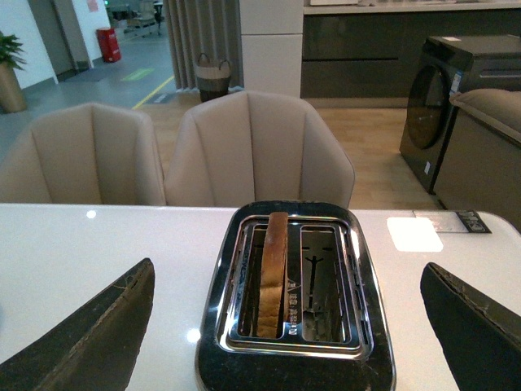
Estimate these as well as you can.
Would the bread go between two walls 0.88 centimeters apart?
A: Yes
B: No
B: No
Estimate, in the real 3D scene, the distance from the bread at (273, 273) to the silver toaster at (295, 358).
A: 10.8 centimeters
B: 4.2 centimeters
C: 2.6 centimeters
D: 6.7 centimeters
D: 6.7 centimeters
